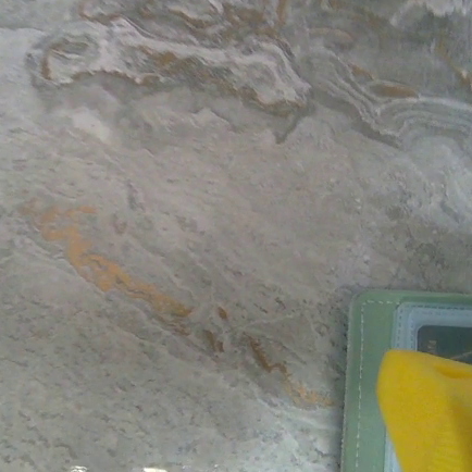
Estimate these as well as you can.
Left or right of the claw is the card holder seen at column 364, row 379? right
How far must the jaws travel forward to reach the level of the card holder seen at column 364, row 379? approximately 3.2cm
